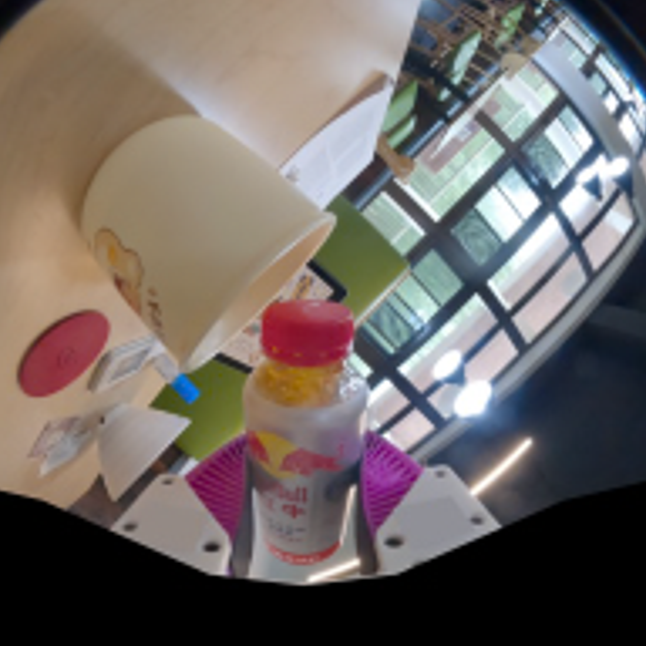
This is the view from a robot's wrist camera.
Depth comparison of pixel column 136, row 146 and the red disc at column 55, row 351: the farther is the red disc at column 55, row 351.
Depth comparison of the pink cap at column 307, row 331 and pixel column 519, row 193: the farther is pixel column 519, row 193.
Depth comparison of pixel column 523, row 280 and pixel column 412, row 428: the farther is pixel column 412, row 428.
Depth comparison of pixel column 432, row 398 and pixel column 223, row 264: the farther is pixel column 432, row 398.
